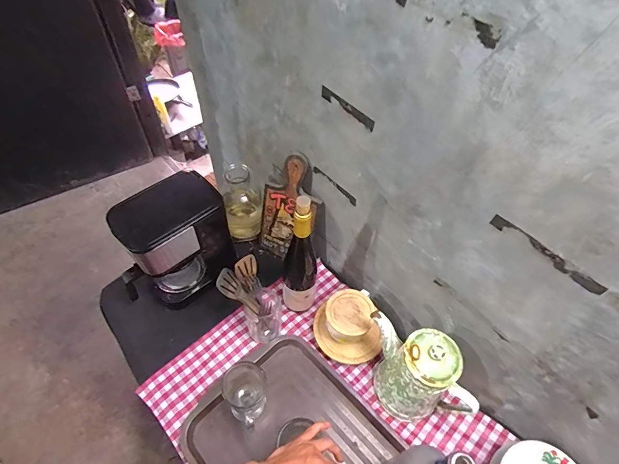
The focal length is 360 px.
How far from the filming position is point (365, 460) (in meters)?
0.684

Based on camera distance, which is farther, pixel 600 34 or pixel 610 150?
pixel 610 150

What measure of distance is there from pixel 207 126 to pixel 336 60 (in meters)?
0.657

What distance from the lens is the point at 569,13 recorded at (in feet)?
1.057

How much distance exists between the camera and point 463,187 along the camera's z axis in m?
0.507

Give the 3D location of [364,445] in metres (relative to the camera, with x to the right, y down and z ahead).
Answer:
(0.106, 0.409, 0.695)

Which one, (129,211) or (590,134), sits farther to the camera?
(129,211)

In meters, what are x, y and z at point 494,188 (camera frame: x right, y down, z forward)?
(0.240, -0.057, 0.469)

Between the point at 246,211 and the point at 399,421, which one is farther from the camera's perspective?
the point at 246,211

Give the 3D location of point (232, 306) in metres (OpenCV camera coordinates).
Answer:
(-0.177, 0.171, 0.837)

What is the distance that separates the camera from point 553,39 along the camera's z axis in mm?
341

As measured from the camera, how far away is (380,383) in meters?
0.728

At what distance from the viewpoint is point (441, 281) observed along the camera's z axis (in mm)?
652

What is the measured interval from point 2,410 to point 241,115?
126.2 cm

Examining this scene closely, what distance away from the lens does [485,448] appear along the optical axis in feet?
2.217

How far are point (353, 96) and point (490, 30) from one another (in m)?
0.229

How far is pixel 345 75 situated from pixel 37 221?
1.644 meters

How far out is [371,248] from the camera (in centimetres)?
76.1

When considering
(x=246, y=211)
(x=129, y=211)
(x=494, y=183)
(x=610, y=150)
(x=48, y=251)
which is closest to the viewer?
(x=610, y=150)

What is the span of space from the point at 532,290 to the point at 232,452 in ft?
1.913

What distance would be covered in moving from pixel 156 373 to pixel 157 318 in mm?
114

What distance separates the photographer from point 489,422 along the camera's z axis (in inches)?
27.91

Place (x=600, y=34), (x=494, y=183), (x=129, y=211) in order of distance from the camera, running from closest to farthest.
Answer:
(x=600, y=34), (x=494, y=183), (x=129, y=211)
